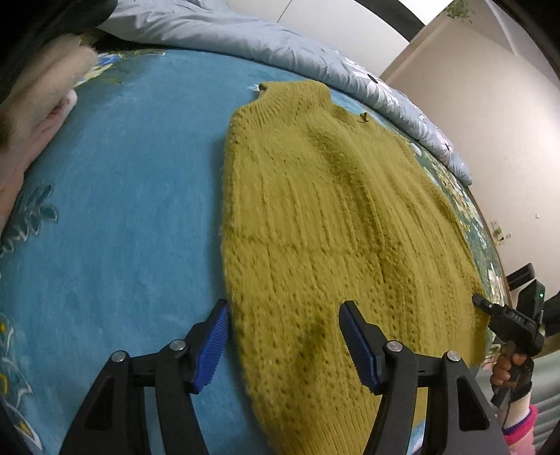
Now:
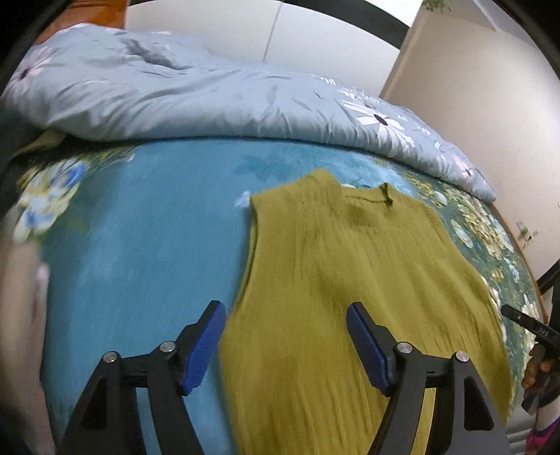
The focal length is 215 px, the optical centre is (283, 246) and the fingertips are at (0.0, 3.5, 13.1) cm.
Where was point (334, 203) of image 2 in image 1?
[323, 100]
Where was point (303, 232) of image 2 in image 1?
[298, 103]
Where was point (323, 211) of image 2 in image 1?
[314, 99]
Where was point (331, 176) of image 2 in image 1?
[324, 88]
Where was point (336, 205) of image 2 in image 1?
[324, 102]
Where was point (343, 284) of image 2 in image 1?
[328, 135]
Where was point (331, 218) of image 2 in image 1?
[320, 107]
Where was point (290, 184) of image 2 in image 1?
[292, 83]
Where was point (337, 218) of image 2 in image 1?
[324, 109]
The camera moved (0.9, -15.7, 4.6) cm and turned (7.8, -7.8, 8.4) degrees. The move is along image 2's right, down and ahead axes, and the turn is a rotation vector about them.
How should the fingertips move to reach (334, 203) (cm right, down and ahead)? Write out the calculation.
Match in image 1: (323, 100)
Lens distortion: too large to triangulate
Depth ≈ 27.3 cm
Right of the camera ≈ 6.7 cm
Down from the camera ≈ -5.6 cm
From the fingertips = (right, down, depth) - fingertips = (6.7, -5.6, 27.3) - (0.0, 3.5, 13.1) = (6.7, -9.1, 14.2) cm
Between the fingers? no
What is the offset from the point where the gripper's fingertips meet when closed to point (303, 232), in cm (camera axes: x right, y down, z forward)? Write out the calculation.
Match in image 1: (298, 103)
Lens distortion: too large to triangulate
Depth ≈ 23.7 cm
Right of the camera = (x - centre x) * depth / focal length = (303 - 283) * 23.7 / 215 = 2.2 cm
Down from the camera = (y - centre y) * depth / focal length = (232 - 246) * 23.7 / 215 = -1.5 cm
From the fingertips = (right, down, depth) - fingertips = (2.2, -1.5, 23.7) - (0.0, 3.5, 13.1) = (2.2, -5.0, 10.6) cm
Between the fingers? no
